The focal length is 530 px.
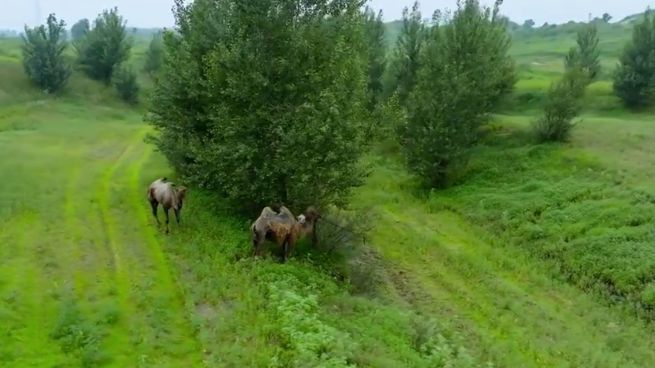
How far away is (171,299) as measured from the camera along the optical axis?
50.2 ft

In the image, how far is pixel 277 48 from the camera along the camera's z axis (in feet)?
67.9

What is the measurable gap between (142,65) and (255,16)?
62.9 metres

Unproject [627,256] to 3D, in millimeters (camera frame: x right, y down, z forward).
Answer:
(12139, 2937, 21384)

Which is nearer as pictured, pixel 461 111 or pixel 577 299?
pixel 577 299

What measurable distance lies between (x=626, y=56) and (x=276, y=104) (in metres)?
38.1

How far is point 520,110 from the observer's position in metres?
48.2

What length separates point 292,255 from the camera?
18383 mm

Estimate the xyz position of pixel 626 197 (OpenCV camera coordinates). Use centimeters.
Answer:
(1440, 67, 2556)

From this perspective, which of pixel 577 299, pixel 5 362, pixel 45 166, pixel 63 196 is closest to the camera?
pixel 5 362

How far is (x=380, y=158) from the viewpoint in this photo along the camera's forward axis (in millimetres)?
40611

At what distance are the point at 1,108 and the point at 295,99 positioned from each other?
119ft

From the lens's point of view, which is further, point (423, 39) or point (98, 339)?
point (423, 39)

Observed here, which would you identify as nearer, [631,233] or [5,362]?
[5,362]

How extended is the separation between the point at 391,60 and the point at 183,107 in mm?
27098

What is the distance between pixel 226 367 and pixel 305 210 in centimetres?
880

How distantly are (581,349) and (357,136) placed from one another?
411 inches

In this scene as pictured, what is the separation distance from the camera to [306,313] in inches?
533

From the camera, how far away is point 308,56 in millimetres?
20578

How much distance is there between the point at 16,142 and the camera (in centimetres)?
3414

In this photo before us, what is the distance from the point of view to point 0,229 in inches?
777

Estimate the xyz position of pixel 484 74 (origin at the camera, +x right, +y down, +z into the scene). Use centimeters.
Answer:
(955, -669, 3251)

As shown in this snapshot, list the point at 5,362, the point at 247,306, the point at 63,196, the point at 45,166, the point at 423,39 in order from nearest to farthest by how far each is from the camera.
1. the point at 5,362
2. the point at 247,306
3. the point at 63,196
4. the point at 45,166
5. the point at 423,39
